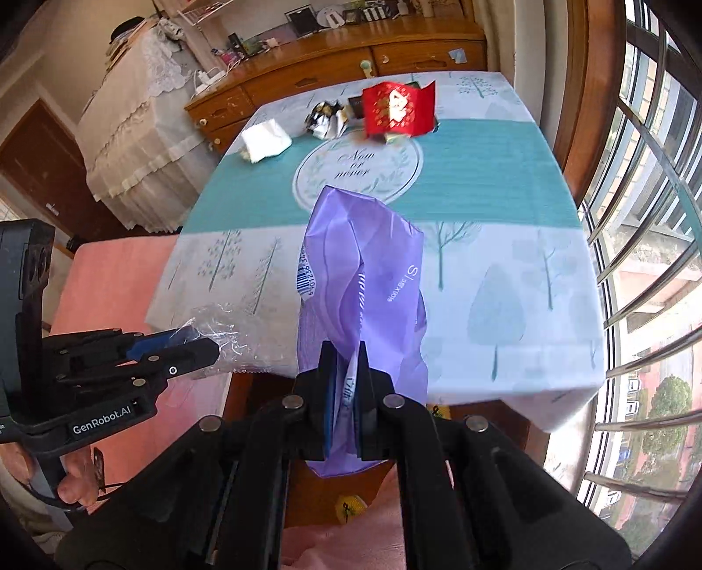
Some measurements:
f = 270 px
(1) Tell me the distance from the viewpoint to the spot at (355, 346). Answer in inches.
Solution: Around 4.2 inches
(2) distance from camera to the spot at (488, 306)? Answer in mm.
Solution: Around 225 millimetres
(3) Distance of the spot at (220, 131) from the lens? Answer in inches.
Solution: Around 39.6 inches
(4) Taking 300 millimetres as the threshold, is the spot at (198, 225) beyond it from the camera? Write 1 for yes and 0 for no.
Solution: 1
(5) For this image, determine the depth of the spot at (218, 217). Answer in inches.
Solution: Around 17.0 inches
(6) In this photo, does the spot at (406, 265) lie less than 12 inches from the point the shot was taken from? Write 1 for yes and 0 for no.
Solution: 1
